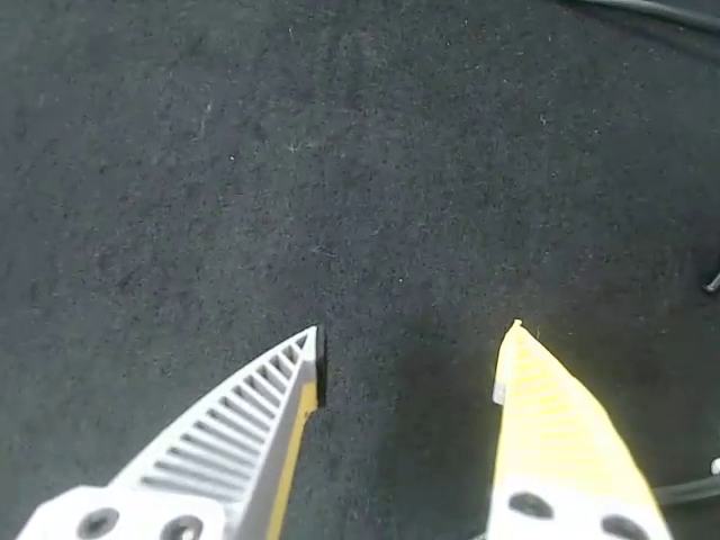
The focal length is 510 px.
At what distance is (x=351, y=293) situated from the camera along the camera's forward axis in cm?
16.6

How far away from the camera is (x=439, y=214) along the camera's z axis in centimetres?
17.0

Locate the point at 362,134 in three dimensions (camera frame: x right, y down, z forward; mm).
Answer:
(5, -45, 179)

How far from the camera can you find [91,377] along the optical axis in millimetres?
164

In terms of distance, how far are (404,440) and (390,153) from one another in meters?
0.09

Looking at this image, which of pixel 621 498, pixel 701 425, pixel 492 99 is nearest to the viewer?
pixel 621 498

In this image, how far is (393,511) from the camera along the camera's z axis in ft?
0.49

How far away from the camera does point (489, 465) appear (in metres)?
0.15

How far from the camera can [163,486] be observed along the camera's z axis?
3.13 inches

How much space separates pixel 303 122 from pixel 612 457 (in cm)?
14.0

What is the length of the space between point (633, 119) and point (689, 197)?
3.2 centimetres

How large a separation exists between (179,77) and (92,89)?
0.03m

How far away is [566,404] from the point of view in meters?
0.10

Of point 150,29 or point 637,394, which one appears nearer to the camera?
point 637,394

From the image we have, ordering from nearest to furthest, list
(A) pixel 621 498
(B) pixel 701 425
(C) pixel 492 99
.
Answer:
(A) pixel 621 498 < (B) pixel 701 425 < (C) pixel 492 99

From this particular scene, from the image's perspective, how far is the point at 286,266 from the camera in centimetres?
16.9

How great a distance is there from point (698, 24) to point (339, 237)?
0.499 feet

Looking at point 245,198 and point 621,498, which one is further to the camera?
point 245,198

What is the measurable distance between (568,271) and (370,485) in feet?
0.30

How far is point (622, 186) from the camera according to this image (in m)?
0.17

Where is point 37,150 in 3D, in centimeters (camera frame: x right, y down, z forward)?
(-11.2, -4.1, 18.5)

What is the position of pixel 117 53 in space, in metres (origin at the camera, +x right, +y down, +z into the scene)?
(-0.086, -0.079, 0.192)

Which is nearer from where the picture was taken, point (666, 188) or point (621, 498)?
point (621, 498)
